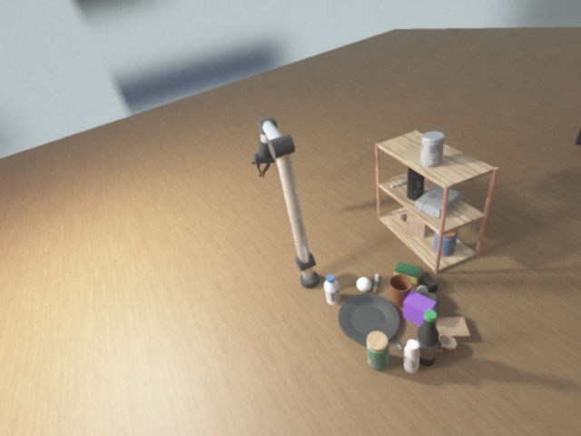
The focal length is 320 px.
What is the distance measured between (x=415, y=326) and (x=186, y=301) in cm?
95.7

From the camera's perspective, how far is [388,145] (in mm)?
1344

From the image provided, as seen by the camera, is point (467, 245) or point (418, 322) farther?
point (467, 245)

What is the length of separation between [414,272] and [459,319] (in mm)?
238

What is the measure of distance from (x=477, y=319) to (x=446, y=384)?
275mm

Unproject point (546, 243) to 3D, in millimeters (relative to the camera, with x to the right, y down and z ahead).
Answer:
(1052, 106, 1294)

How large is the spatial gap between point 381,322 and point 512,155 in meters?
1.407

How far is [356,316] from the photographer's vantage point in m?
1.186

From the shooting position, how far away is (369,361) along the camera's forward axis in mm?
1017

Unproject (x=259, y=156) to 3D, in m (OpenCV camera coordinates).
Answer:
(-0.142, -0.278, 1.432)

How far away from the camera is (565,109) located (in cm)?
217.7

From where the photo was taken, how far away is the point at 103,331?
136.9 cm

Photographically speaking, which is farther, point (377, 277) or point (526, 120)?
point (526, 120)

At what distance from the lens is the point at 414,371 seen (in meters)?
0.987

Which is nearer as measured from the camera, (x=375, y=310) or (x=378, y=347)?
(x=378, y=347)

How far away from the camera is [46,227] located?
2.229 meters

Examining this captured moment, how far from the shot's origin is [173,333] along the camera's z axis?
128.7cm

